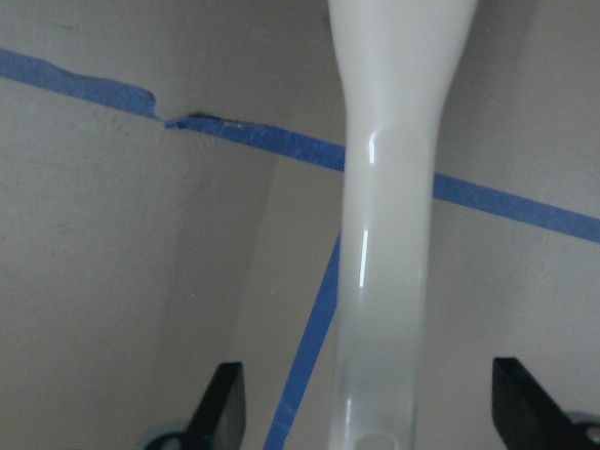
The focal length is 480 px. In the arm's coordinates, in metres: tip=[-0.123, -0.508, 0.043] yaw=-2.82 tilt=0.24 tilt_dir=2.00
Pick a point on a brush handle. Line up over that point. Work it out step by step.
Brush handle: at (402, 11)
Spot straight below the gripper: (365, 376)
Gap right in the image: about 0.007 m
Gap up in the image: about 0.114 m
Image right, in the arm's axes = (cos(yaw), sin(yaw)) = (cos(-2.82), sin(-2.82)) = (-0.949, -0.316)
Image up, in the arm's axes = (-sin(yaw), cos(yaw)) = (0.316, -0.949)
Move = gap right * image right + gap up * image up = 0.007 * (-0.949, -0.316) + 0.114 * (0.316, -0.949) = (0.029, -0.110) m
New position = tip + move = (-0.123, -0.508) + (0.029, -0.110) = (-0.094, -0.618) m
Distance to move = sqrt(0.029^2 + (-0.110)^2) = 0.114 m
Lined up before moving (within 0.02 m)? 0.114 >= 0.02, so no
